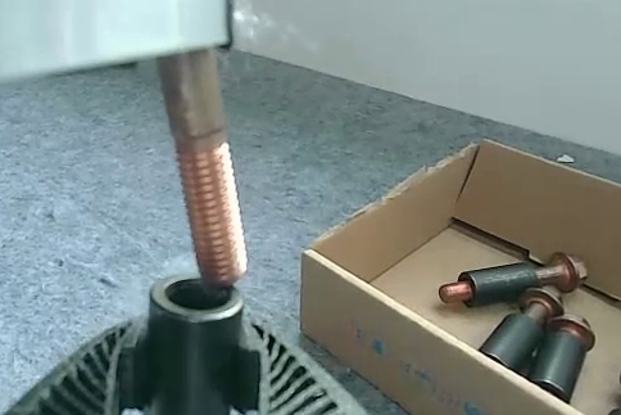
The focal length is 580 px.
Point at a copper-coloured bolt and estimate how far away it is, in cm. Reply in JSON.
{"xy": [477, 288], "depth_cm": 28.4}
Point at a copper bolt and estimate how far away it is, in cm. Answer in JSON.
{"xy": [202, 183], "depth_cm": 10.5}
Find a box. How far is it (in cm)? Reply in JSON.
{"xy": [495, 204], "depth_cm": 32.9}
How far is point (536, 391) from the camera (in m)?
0.19
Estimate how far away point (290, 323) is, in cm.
29.6
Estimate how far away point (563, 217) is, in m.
0.30
